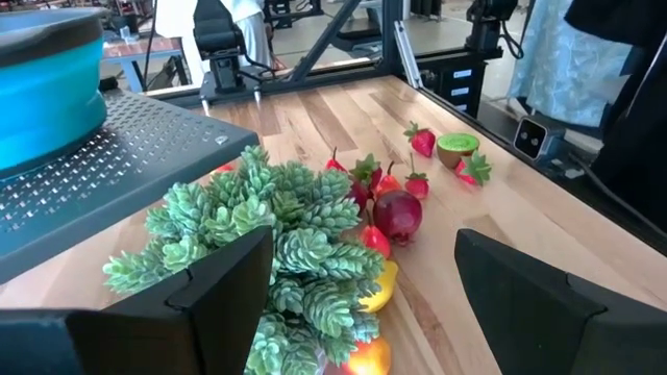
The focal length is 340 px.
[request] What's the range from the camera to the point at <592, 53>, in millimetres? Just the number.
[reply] 2024
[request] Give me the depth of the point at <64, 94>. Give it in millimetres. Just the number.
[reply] 213
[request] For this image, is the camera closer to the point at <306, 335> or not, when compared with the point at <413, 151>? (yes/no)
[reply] Yes.
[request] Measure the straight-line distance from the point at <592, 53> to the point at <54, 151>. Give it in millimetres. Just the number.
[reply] 2634
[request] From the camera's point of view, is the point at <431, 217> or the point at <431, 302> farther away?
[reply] point at <431, 217>
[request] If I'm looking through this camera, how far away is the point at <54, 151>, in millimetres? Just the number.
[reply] 224
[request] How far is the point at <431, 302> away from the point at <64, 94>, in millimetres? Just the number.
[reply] 307
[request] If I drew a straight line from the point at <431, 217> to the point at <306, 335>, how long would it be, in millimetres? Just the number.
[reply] 240
